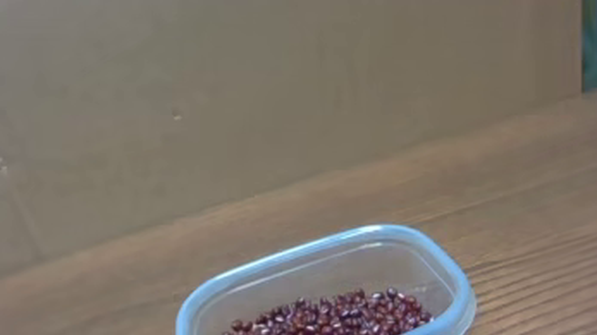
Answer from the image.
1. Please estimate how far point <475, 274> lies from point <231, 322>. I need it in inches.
I get 7.3 in.
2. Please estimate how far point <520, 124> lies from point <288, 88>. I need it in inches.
I get 10.6 in.
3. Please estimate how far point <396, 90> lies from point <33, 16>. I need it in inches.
I get 15.1 in.
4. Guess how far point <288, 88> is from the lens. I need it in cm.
That's 61.1 cm.
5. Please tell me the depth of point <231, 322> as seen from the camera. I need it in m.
About 0.345 m from the camera.
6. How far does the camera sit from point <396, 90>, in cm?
It's about 63.7 cm away.
